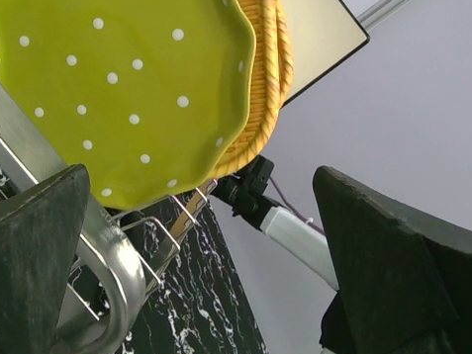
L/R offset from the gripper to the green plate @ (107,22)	left: 6.6 centimetres
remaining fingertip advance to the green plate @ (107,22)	13.5 centimetres
